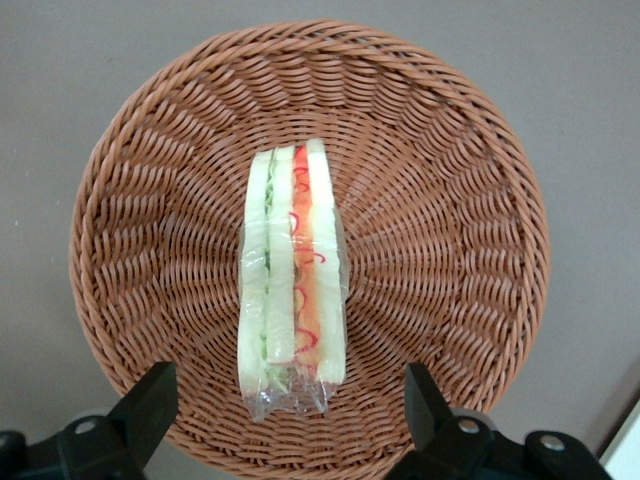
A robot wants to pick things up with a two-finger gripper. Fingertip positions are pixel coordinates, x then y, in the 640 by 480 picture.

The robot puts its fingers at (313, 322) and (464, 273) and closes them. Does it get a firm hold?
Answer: No

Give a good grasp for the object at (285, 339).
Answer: [[221, 253], [357, 212]]

